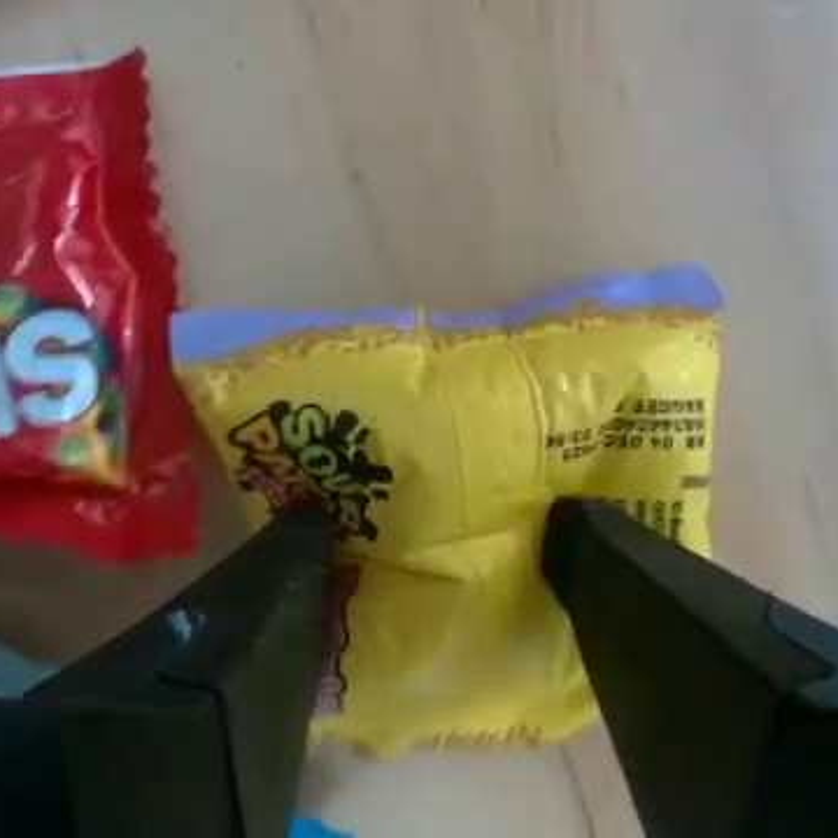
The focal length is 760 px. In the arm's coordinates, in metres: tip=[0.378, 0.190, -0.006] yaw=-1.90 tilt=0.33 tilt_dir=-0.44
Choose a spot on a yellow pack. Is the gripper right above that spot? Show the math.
Yellow pack: pixel (464, 503)
Going straight down, the gripper lands at: (464, 542)
Error right in the picture ≈ -0.002 m
Error up in the picture ≈ 0.008 m
Picture right, in the arm's axes = (cos(yaw), sin(yaw)) = (cos(-1.90), sin(-1.90)) = (-0.323, -0.946)
Picture up, in the arm's axes = (-sin(yaw), cos(yaw)) = (0.946, -0.323)
Move = error right × picture right + error up × picture up = -0.002 × (-0.323, -0.946) + 0.008 × (0.946, -0.323) = (0.008, -0.001) m
Goal = tip + move = (0.378, 0.190) + (0.008, -0.001) = (0.386, 0.189) m
Length of the move = √(0.008² + (-0.001)²) = 0.008 m
Lined up (within 0.02 m)? 0.008 < 0.02, so yes
